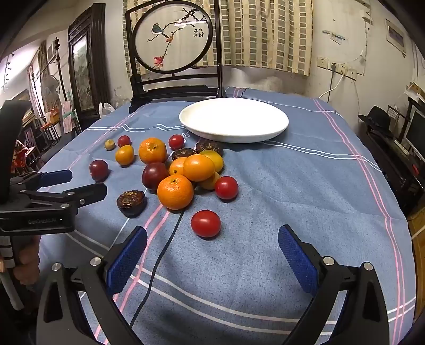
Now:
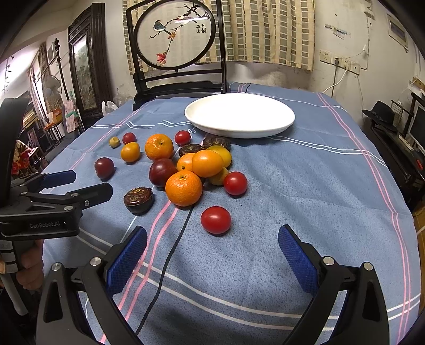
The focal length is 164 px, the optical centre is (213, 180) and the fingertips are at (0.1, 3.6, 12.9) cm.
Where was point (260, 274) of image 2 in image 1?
[249, 277]
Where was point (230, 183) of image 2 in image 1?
[220, 188]
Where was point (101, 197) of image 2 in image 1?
[96, 196]
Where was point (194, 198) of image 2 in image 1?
[185, 202]
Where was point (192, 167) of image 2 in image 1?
[184, 171]
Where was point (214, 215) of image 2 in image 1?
[204, 218]
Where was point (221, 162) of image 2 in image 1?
[213, 166]
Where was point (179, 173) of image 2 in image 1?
[171, 177]
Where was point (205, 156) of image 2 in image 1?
[196, 160]
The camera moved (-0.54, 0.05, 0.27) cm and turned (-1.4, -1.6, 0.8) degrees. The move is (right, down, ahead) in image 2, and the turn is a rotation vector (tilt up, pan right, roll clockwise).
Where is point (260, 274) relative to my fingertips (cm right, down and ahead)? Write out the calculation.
Same point in image 1: (249, 277)
Lens distortion: too large to triangulate
Depth: about 13.3 cm
Right of the camera: about 4.4 cm
Down from the camera: about 8.9 cm
Offset = (right, down, depth) - fingertips = (4.4, 8.9, 13.3) - (0.1, 3.6, 12.9) = (4.3, 5.3, 0.4) cm
Is that point where the fingertips would close? no
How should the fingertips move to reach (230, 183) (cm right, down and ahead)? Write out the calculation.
Same point in image 1: (220, 188)
Lens distortion: small
With the camera's turn undone = (220, 188) rotated by (1.4, 1.6, -0.8) degrees = (225, 184)
Disparity in x = 225 - 230 = -5 px, too small to triangulate
Depth: about 19.6 cm
Right of the camera = (x - centre x) * depth / focal length = (230 - 213) * 19.6 / 164 = 2.0 cm
Down from the camera = (y - centre y) * depth / focal length = (183 - 180) * 19.6 / 164 = 0.4 cm
Offset = (right, down, depth) - fingertips = (2.0, 0.4, 19.6) - (0.1, 3.6, 12.9) = (1.9, -3.2, 6.7) cm
Is that point where the fingertips would close? no
